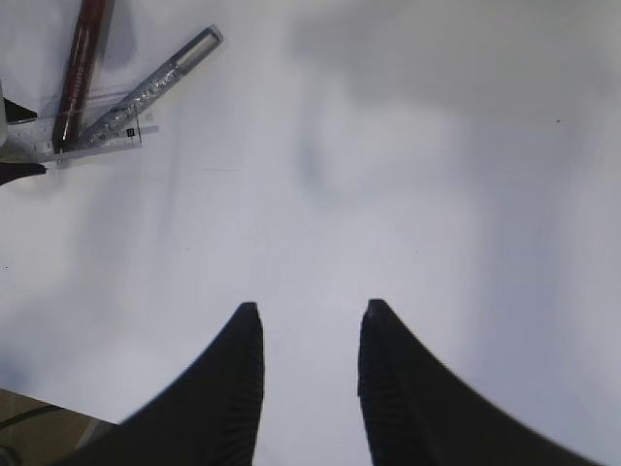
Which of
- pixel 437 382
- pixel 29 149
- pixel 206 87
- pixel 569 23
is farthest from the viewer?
pixel 29 149

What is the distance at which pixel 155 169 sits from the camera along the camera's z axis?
0.33 metres

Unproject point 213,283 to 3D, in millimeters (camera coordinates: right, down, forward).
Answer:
(-70, 49, 338)

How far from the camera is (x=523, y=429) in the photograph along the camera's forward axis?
0.222ft

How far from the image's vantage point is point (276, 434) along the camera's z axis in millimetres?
344

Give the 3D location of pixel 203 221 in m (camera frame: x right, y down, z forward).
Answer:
(-0.076, 0.005, 0.333)

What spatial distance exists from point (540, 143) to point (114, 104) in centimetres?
27.9

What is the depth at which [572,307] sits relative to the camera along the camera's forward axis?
295mm

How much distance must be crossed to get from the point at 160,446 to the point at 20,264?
0.36 meters

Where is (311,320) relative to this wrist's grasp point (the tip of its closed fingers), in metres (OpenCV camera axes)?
(0.001, 0.047, 0.206)

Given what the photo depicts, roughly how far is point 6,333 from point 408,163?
1.099ft

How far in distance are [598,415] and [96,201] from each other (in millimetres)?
364

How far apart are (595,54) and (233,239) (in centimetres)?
24.8

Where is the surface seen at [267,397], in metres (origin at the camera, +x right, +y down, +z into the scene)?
(-0.032, 0.130, 0.341)

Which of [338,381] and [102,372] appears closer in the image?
[338,381]

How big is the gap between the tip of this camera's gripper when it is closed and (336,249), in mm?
197

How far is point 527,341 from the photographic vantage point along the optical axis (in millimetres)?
302

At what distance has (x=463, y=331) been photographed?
1.013 feet

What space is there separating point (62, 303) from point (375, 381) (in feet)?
1.10

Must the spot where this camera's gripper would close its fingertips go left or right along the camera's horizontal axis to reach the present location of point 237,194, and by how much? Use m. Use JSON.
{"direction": "left", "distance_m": 0.050}

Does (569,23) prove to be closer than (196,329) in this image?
Yes

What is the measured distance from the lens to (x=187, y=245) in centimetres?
33.7

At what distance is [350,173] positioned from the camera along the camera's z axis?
1.014 feet

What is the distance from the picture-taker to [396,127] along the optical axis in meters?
0.30

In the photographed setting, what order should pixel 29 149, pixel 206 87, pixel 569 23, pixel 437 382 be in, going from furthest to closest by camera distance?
pixel 29 149, pixel 206 87, pixel 569 23, pixel 437 382

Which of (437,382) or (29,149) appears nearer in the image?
(437,382)

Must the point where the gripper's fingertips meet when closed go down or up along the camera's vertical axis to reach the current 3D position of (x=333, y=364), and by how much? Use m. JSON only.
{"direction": "down", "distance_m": 0.077}
